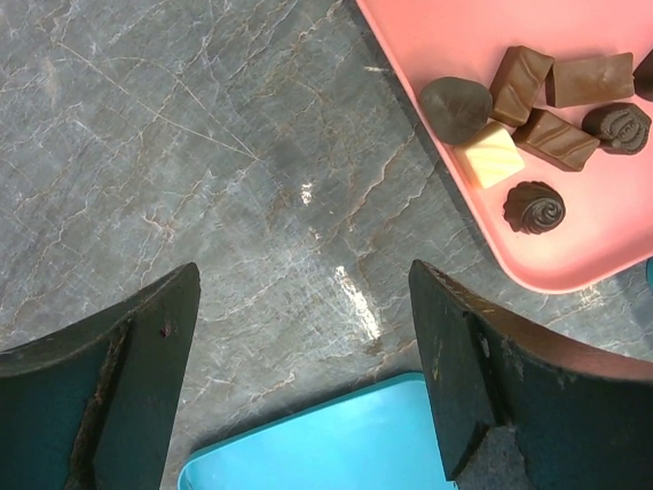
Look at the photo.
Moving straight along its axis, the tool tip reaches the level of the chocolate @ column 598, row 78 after 10 cm.
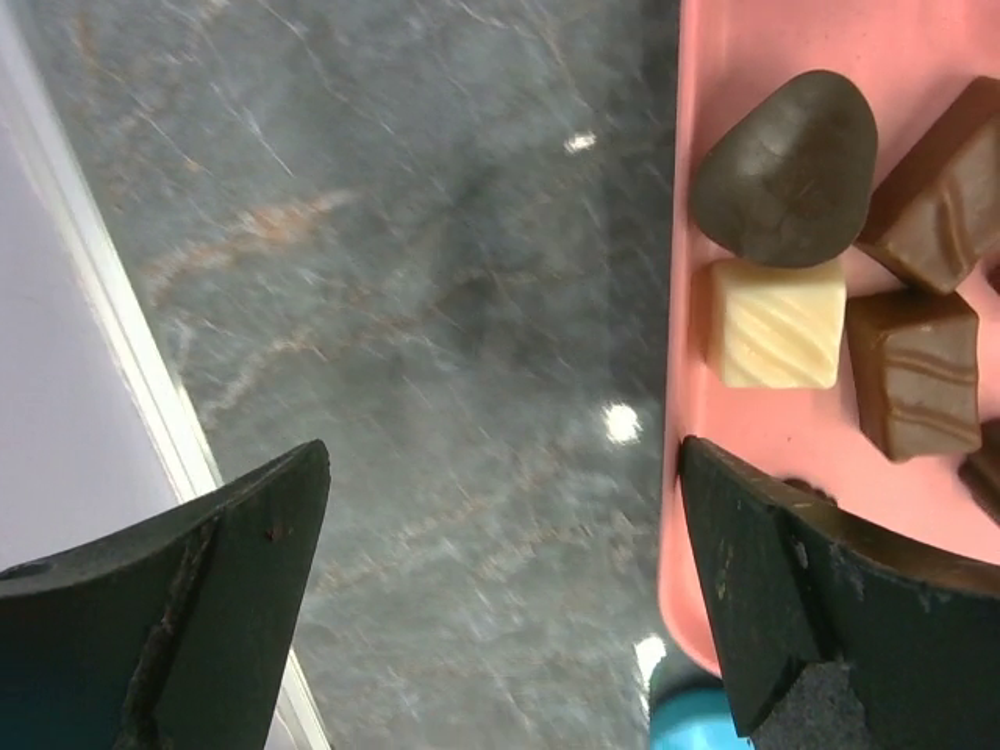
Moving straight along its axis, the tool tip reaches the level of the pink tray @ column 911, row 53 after 4 cm.
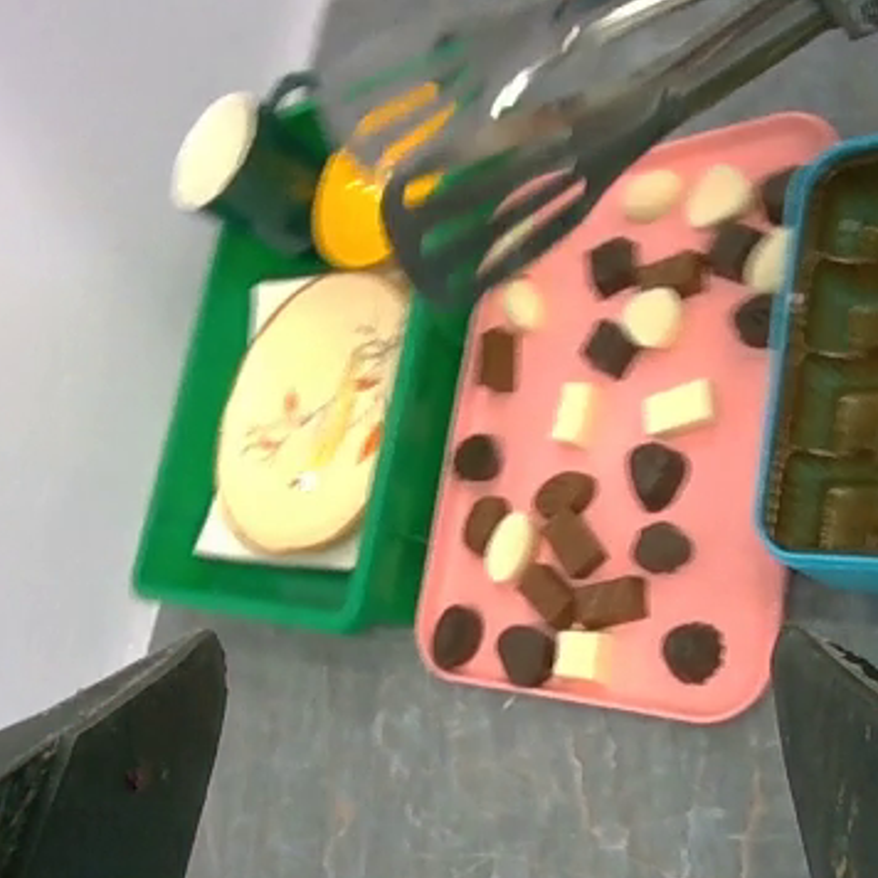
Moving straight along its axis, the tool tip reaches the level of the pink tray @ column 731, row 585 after 19 cm.
